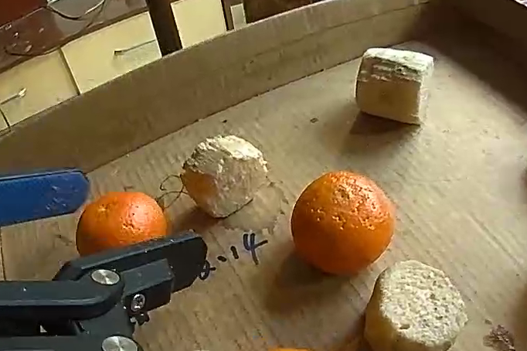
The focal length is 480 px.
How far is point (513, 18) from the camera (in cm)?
22.6
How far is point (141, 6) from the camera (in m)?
1.398
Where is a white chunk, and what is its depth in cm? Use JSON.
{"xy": [415, 315], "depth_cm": 13.2}
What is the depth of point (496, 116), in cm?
21.4
